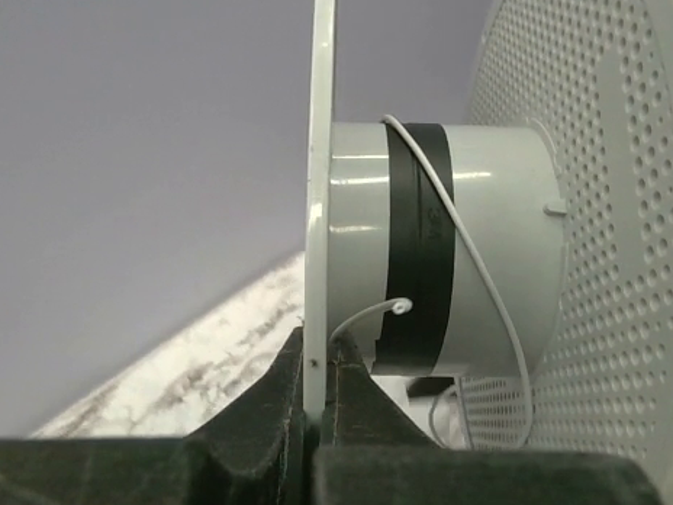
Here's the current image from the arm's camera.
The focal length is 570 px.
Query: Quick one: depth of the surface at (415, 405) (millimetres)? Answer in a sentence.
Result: Along the camera's viewing axis, the surface at (415, 405) is 706 mm out.
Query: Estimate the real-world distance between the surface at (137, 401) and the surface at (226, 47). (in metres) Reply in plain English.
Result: Straight-line distance, the surface at (137, 401) to the surface at (226, 47): 0.48 m.
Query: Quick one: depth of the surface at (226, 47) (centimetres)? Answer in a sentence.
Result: In this image, the depth of the surface at (226, 47) is roughly 64 cm.
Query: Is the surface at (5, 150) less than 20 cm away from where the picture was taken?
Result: No
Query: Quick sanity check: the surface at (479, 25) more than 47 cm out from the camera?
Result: Yes
